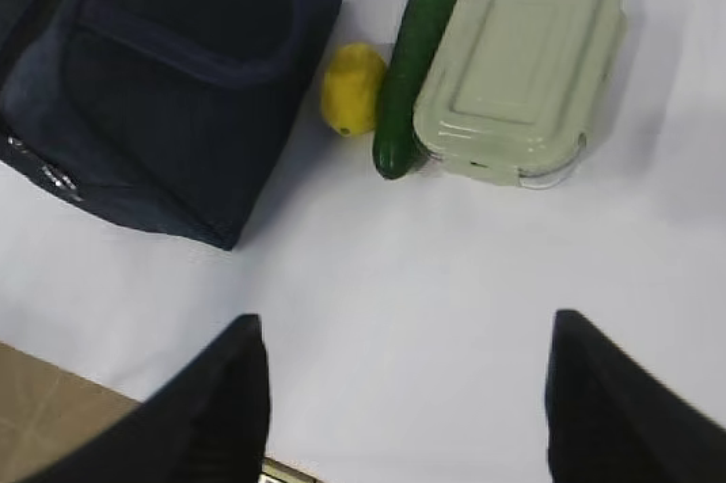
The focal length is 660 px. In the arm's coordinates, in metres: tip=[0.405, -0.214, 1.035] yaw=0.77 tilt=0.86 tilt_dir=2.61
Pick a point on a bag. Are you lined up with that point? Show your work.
Bag: at (148, 49)
Going straight down, the gripper lands at: (543, 446)
Gap right in the image ≈ -0.162 m
Gap up in the image ≈ 0.183 m
Image right, in the arm's axes = (cos(yaw), sin(yaw)) = (cos(0.77), sin(0.77)) = (0.718, 0.696)
Image up, in the arm's axes = (-sin(yaw), cos(yaw)) = (-0.696, 0.718)
Move = gap right × image right + gap up × image up = -0.162 × (0.718, 0.696) + 0.183 × (-0.696, 0.718) = (-0.244, 0.019) m
Goal = tip + move = (0.405, -0.214) + (-0.244, 0.019) = (0.161, -0.195) m
Distance to move = √((-0.244)² + 0.019²) = 0.245 m
Lined up (within 0.02 m)? 0.245 ≥ 0.02, so no
